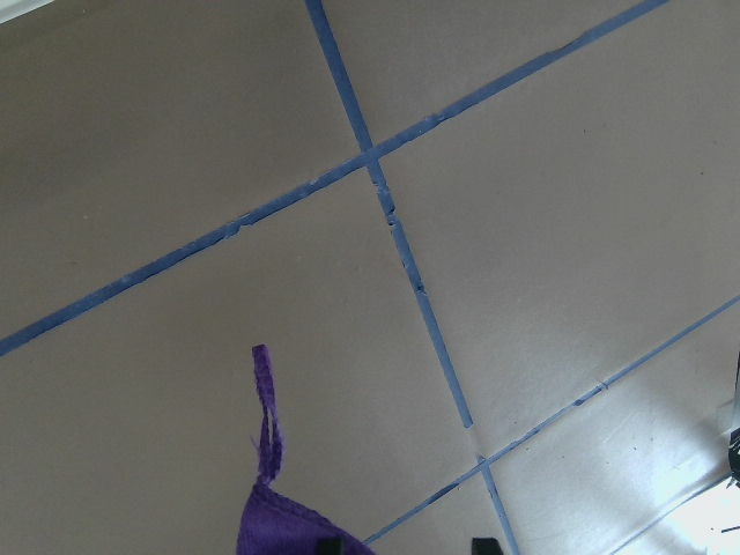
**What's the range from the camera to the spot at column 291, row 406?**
Relative to the camera, the spot at column 291, row 406 sits at a depth of 45.8 cm.

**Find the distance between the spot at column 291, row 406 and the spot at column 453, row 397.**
Straight-line distance, the spot at column 291, row 406 to the spot at column 453, row 397: 17.1 cm.

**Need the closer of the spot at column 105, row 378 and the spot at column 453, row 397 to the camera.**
Of the spot at column 105, row 378 and the spot at column 453, row 397, the camera is closer to the spot at column 105, row 378.

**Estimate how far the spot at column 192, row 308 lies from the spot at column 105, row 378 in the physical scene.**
The distance separating the spot at column 105, row 378 and the spot at column 192, row 308 is roughly 7.7 cm.

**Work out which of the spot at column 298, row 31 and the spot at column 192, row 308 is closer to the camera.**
Of the two, the spot at column 298, row 31 and the spot at column 192, row 308, the one nearest the camera is the spot at column 298, row 31.

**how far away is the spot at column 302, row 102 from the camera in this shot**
The estimated depth of the spot at column 302, row 102 from the camera is 34.9 cm.

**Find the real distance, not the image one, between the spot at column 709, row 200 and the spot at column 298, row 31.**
A straight line from the spot at column 709, row 200 to the spot at column 298, row 31 would be 47.6 cm long.

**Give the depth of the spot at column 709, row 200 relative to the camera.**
The picture puts the spot at column 709, row 200 at a depth of 57.1 cm.

